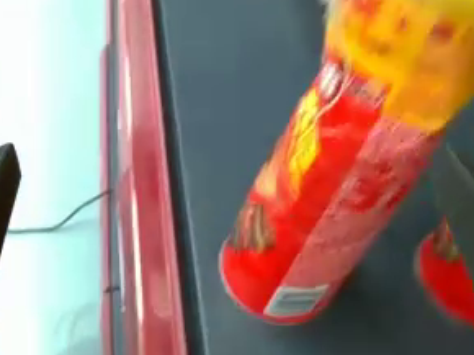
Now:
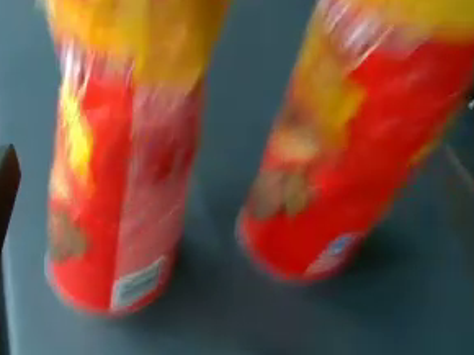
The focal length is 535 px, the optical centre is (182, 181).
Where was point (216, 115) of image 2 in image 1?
hidden
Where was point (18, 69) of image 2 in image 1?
[195, 84]
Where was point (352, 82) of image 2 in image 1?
out of view
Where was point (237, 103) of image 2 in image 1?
hidden
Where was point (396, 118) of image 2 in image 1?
out of view
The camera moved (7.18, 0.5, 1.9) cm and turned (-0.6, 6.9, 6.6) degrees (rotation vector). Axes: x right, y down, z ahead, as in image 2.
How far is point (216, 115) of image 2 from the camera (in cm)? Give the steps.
Same point in image 1: hidden, so can't triangulate
Depth by eye ≈ 38.7 cm
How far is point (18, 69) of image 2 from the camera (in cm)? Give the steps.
Same point in image 1: (195, 84)
Lens distortion: small
Corrected for the turn = (195, 84) rotated by (0.6, -6.9, -6.6) degrees = (119, 81)
Disparity in x = 119 - 18 = 101 px
Pixels from centre = 119 - 182 = -63 px
Depth = (focal length * move right - pixels from centre * move ahead) / disparity = (535 * 7.18 - (-63) * 1.9) / 101 = (3841.3 - (-119.7)) / 101 = 3961 / 101 = 39.2 cm
